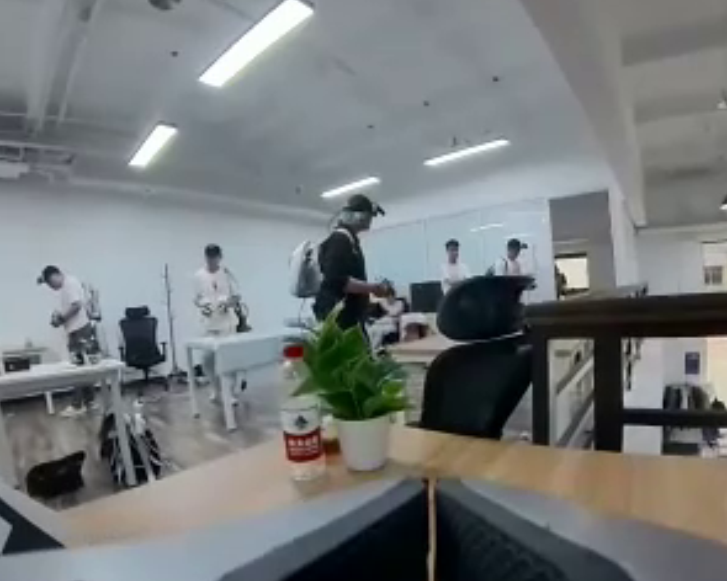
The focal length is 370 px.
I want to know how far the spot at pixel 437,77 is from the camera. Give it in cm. 428 centimetres.
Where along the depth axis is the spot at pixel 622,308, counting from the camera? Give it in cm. 61 centimetres.
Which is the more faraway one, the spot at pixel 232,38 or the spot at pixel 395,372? The spot at pixel 232,38.
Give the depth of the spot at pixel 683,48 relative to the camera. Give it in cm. 285 centimetres.
